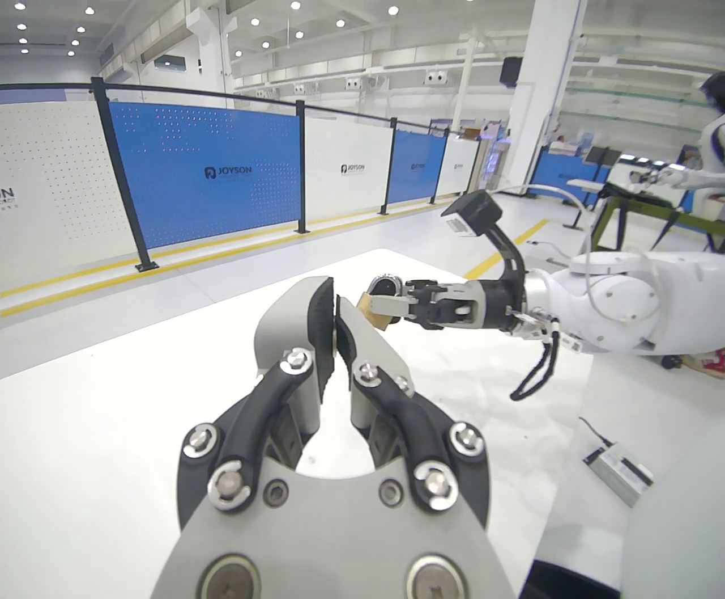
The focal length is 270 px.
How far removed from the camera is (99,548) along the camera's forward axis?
0.701 ft

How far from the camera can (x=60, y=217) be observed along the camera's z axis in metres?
1.493

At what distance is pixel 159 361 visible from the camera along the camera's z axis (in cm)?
41.0

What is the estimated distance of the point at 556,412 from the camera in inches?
14.95

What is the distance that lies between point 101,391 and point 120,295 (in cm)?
163.5

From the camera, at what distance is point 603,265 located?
0.262m

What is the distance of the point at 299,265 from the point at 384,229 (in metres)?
1.349

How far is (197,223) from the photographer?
2.084 metres

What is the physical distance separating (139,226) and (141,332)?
1812 mm

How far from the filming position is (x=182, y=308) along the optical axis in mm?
1570

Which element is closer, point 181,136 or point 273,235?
point 181,136

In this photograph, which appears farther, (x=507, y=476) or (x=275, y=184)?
(x=275, y=184)

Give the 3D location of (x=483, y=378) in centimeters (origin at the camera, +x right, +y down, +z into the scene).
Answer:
(22.6, 12.2, 42.9)

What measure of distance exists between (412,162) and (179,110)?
2.967 meters

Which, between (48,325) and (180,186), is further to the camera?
(180,186)

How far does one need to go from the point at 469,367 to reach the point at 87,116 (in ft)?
7.323

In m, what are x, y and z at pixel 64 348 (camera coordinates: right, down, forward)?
(-1.350, 0.223, 1.229)

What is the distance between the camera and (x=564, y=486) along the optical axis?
2.781 ft

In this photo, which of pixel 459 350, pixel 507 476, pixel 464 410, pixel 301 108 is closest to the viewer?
pixel 507 476

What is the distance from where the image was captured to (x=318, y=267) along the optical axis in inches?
84.27

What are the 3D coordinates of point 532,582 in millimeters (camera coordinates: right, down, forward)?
(326, 481, 414)

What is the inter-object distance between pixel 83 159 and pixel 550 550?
2.503 m

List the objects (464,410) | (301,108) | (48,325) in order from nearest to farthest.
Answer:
(464,410)
(48,325)
(301,108)
